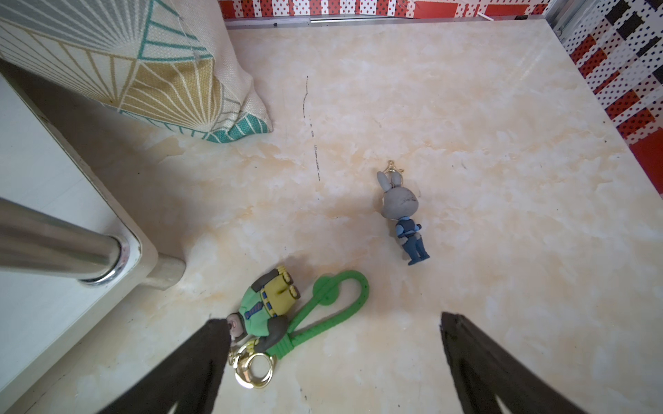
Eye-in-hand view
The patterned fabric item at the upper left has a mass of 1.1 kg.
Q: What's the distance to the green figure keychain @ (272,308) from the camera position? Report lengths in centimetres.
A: 17.9 centimetres.
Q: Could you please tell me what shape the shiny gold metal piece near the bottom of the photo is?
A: It is shaped like a round ring.
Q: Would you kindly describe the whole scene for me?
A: Two small character figures lie on a pale, marbled floor, one of them with a green strap and gold metal fittings. A patterned fabric item and a white piece of furniture with a metal tube are on the left, and red and white checked material runs along the top and right. Two dark gripper fingers reach in from the bottom edge.
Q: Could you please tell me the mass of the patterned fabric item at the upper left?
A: The patterned fabric item has a mass of 1.1 kg.
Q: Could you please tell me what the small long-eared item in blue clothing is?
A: It is a small grey rabbit figure, which looks like a keychain charm.
